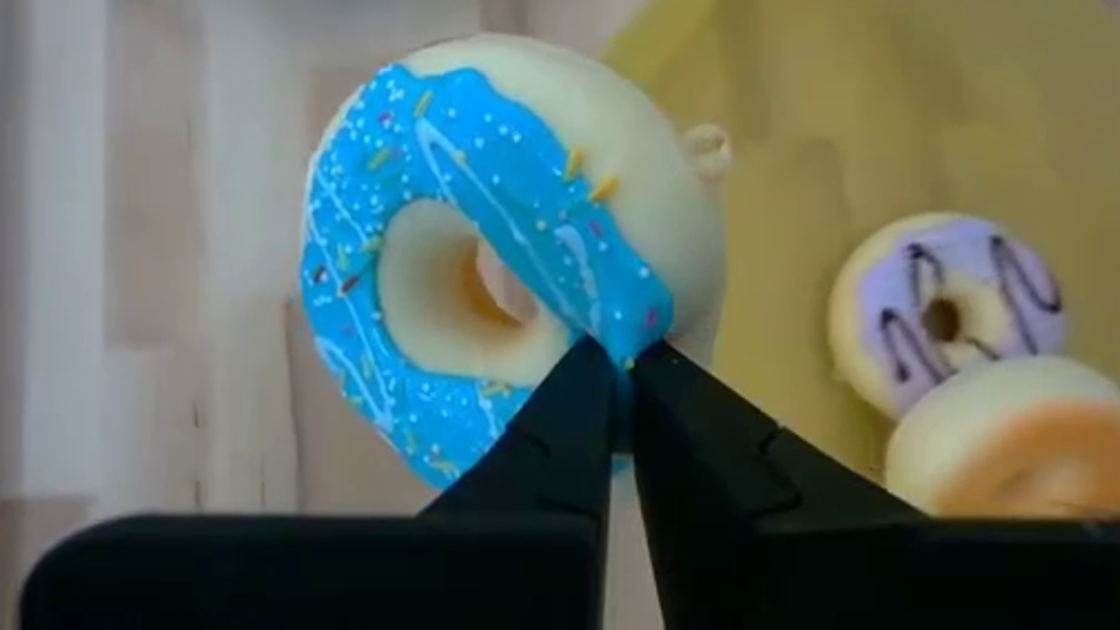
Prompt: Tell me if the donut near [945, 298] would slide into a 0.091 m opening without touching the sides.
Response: Yes.

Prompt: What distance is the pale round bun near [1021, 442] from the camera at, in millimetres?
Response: It's 230 mm away.

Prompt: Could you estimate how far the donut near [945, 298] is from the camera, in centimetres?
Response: Approximately 26.5 cm.

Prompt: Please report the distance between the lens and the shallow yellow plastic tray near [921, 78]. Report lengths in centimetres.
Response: Looks like 30.1 cm.

